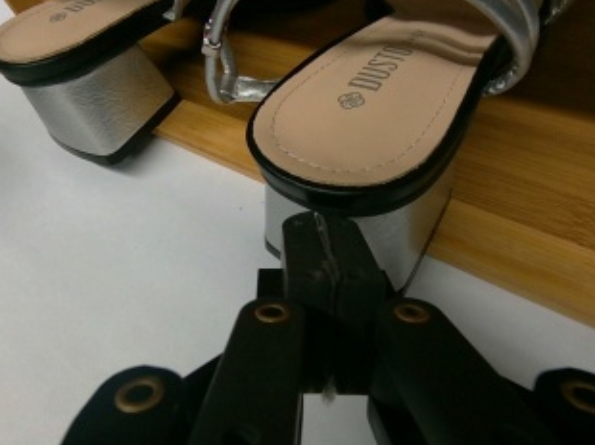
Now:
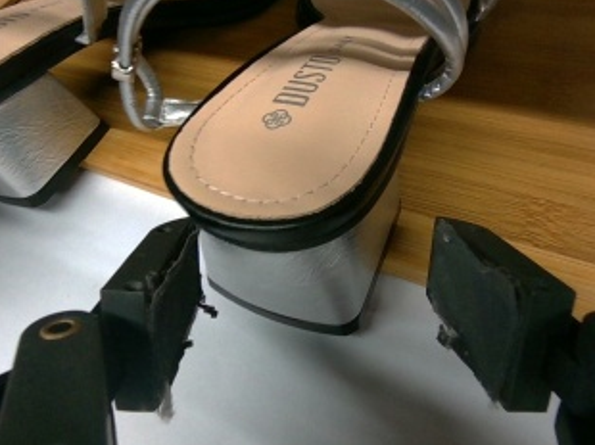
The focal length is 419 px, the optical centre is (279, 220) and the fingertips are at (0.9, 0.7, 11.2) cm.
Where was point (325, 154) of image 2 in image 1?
[393, 135]
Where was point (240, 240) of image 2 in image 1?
[310, 202]
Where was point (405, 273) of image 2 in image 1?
[449, 257]
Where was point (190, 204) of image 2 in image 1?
[271, 167]
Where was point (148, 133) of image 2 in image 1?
[220, 106]
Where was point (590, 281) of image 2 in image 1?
out of view
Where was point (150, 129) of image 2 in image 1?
[223, 103]
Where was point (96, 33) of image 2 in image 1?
[182, 11]
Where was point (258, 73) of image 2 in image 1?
[333, 58]
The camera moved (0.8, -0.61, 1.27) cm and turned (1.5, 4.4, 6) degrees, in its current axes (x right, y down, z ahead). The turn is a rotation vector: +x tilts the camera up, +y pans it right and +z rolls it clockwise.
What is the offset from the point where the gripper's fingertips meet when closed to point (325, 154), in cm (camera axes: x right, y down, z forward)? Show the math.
Match in image 1: (393, 135)
Lens distortion: small
With the camera's turn undone = (393, 135) rotated by (-1.5, -4.4, -6) degrees = (350, 138)
Parallax in x = 350 - 325 = 25 px
Pixels from centre = 350 - 279 = 71 px
Depth = (focal length * move right - pixels from centre * move ahead) / parallax = (419 * 0.8 - 71 * 1.27) / 25 = (335.2 - 90.17) / 25 = 245.03 / 25 = 9.8 cm
Right of the camera = (x - centre x) * depth / focal length = (325 - 279) * 9.8 / 419 = 1.1 cm
Down from the camera = (y - centre y) * depth / focal length = (154 - 220) * 9.8 / 419 = -1.5 cm
Offset = (right, down, depth) - fingertips = (1.1, -1.5, 9.8) - (0.9, 0.7, 11.2) = (0.2, -2.2, -1.4) cm
Between the fingers? no
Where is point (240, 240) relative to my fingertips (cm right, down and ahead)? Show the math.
Match in image 1: (310, 202)
Lens distortion: small
With the camera's turn undone = (310, 202) rotated by (-1.5, -4.4, -6) degrees = (276, 212)
Parallax in x = 276 - 240 = 36 px
Pixels from centre = 276 - 279 = -3 px
Depth = (focal length * move right - pixels from centre * move ahead) / parallax = (419 * 0.8 - (-3) * 1.27) / 36 = (335.2 - (-3.81)) / 36 = 339.01 / 36 = 9.4 cm
Right of the camera = (x - centre x) * depth / focal length = (240 - 279) * 9.4 / 419 = -0.9 cm
Down from the camera = (y - centre y) * depth / focal length = (240 - 220) * 9.4 / 419 = 0.4 cm
Offset = (right, down, depth) - fingertips = (-0.9, 0.4, 9.4) - (0.9, 0.7, 11.2) = (-1.8, -0.3, -1.8) cm
Between the fingers? yes
